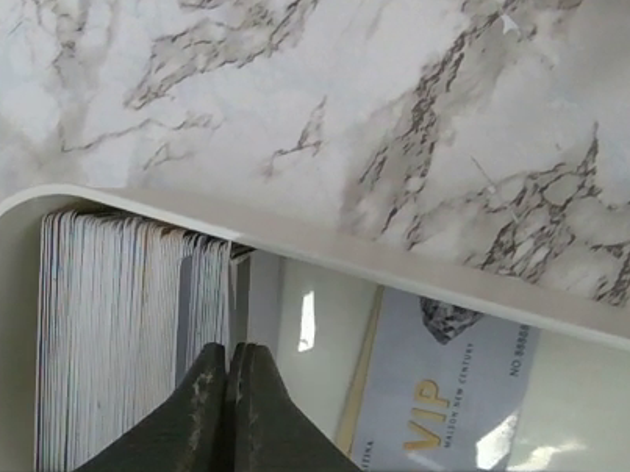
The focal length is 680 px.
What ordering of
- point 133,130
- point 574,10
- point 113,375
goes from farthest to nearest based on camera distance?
point 133,130 → point 574,10 → point 113,375

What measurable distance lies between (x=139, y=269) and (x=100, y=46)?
103mm

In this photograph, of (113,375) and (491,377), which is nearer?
(113,375)

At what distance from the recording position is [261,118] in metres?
0.245

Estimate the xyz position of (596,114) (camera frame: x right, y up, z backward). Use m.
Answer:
(0.091, 0.039, -0.228)

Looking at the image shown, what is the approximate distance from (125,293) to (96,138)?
0.085 meters

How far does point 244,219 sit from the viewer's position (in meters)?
0.248

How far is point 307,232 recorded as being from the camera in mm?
244

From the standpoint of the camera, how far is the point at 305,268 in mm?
246

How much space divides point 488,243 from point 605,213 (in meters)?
0.038

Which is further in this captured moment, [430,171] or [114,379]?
[430,171]

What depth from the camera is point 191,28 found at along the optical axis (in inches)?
9.71

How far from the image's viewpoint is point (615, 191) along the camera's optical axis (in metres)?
0.229

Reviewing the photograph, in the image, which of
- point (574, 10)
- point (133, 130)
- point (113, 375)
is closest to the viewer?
point (113, 375)

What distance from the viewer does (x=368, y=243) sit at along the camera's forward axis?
0.240 m

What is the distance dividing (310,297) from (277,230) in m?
0.027

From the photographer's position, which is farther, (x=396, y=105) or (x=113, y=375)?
(x=396, y=105)

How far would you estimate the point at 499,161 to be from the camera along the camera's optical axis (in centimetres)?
23.4

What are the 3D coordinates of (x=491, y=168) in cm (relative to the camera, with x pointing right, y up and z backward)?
(5.9, 2.3, -23.4)

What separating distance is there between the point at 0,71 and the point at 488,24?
0.182 m

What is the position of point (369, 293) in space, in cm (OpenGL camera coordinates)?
(1.9, -2.1, -24.4)

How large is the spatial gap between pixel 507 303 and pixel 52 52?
189 mm

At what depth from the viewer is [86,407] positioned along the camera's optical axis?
20.3 centimetres
